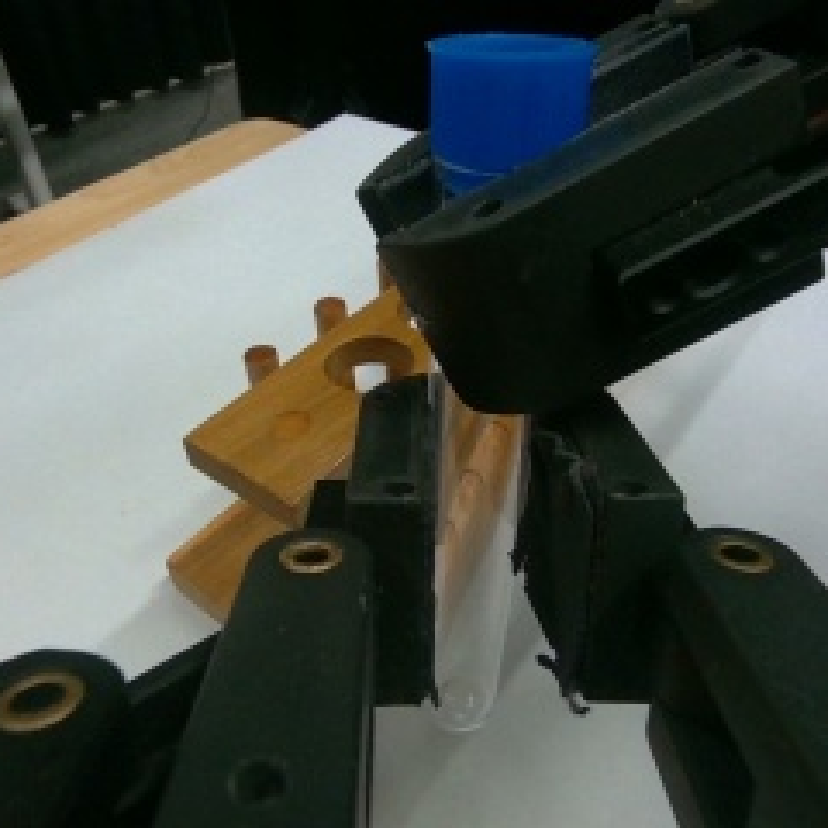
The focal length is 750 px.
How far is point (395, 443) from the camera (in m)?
0.087
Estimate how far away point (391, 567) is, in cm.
7.9
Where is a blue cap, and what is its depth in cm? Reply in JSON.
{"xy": [508, 77], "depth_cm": 7.4}
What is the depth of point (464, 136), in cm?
7.9
